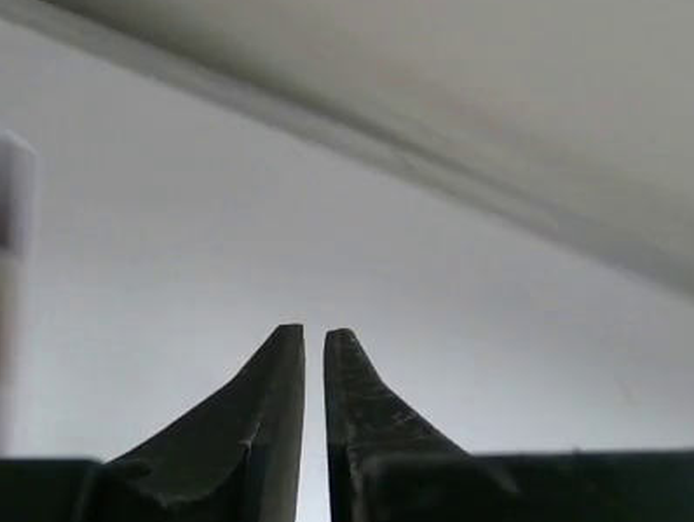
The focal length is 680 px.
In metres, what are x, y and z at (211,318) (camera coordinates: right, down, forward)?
(-0.084, 0.036, 0.424)

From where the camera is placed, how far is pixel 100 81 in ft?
1.578

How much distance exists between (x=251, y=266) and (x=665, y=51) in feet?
1.027

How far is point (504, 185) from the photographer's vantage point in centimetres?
57.8

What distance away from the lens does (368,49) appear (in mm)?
512

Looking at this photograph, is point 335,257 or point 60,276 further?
point 335,257

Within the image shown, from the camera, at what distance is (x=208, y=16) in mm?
521

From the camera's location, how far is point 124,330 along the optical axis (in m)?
0.400

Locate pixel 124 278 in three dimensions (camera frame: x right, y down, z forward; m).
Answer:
(-0.136, 0.011, 0.416)

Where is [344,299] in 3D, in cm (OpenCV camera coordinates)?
(-0.2, 2.6, 46.5)

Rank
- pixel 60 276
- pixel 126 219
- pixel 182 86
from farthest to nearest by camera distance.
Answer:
pixel 182 86 > pixel 126 219 > pixel 60 276

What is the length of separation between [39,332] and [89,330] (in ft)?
0.089

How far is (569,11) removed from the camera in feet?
1.473

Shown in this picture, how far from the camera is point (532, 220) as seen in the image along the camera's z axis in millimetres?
570

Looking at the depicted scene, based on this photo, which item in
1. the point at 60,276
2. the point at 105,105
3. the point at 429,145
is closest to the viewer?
the point at 60,276

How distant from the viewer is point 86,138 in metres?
0.454

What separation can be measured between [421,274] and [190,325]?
6.81 inches

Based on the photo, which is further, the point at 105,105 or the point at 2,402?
the point at 105,105

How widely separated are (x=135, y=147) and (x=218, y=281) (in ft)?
0.373

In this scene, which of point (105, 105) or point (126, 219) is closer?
point (126, 219)

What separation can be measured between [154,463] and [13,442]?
1.049 feet

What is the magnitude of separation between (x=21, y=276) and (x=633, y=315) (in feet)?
1.494

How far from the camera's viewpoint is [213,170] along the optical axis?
0.478 meters
